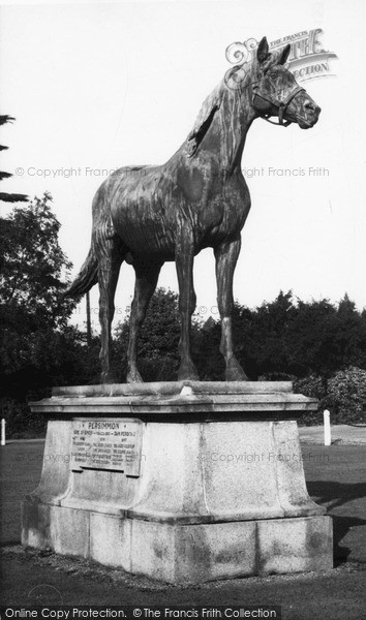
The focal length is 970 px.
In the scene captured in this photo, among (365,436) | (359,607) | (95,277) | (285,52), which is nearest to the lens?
(359,607)

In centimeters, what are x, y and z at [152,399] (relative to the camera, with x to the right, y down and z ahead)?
(-27, 79, 852)

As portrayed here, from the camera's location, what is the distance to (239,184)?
30.1ft

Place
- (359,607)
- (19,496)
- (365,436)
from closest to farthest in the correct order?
(359,607)
(19,496)
(365,436)

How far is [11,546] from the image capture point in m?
10.5

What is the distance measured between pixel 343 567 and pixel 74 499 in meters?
2.74

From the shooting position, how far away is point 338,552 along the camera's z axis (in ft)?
31.8

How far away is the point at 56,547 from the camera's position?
973cm

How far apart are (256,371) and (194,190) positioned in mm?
41148

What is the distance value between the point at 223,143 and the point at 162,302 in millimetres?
39933

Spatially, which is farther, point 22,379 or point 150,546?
point 22,379

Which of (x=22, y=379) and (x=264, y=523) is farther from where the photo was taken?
(x=22, y=379)

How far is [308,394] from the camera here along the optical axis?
1816 inches

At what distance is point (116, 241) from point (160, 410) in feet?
8.74

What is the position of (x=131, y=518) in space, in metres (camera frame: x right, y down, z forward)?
(-0.45, 1.83, 8.46)

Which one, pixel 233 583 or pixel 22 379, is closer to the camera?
pixel 233 583

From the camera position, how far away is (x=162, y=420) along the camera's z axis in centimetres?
846

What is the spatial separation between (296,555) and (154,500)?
4.38ft

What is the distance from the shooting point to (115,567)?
8664mm

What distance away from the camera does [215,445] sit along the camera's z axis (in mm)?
8320

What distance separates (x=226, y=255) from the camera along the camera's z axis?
9.23 meters

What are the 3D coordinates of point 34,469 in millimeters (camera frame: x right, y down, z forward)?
(-3195, 3440, 20797)

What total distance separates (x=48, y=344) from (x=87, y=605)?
116 feet
